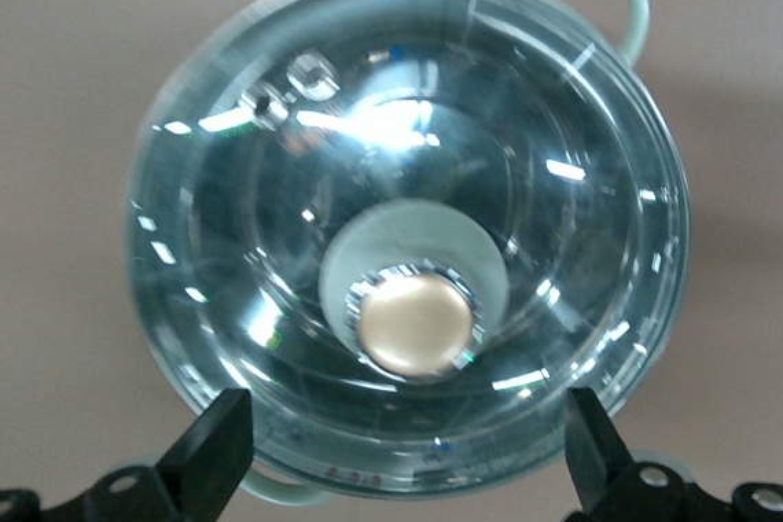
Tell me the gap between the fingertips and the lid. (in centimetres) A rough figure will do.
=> The gap between the jaw tips and the lid is about 6 cm.
